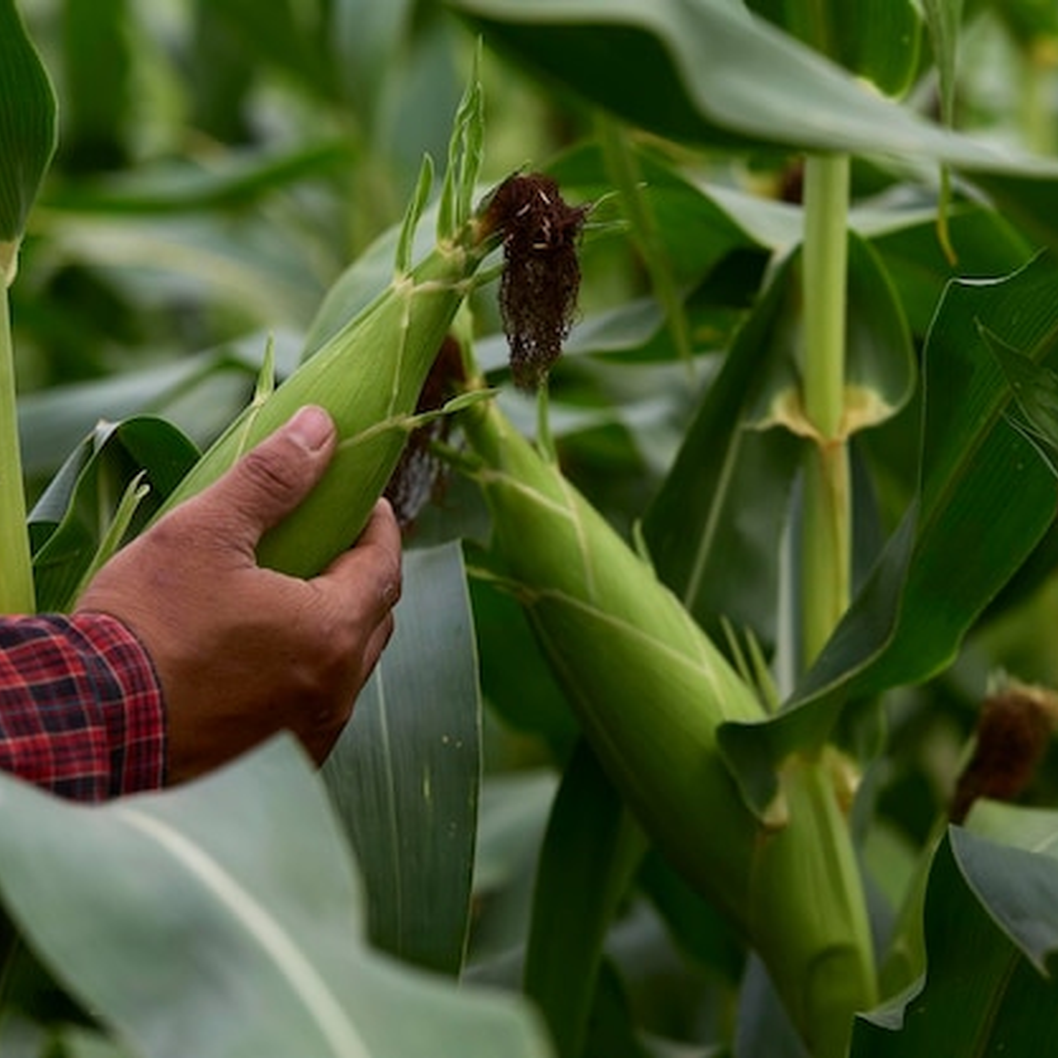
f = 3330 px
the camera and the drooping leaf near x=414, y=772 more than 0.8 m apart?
yep

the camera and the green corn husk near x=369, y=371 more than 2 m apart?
nope

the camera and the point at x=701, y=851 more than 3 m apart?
nope

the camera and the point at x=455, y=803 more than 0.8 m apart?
yep

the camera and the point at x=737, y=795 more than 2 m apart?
nope

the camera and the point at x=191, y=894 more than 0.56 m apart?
yep

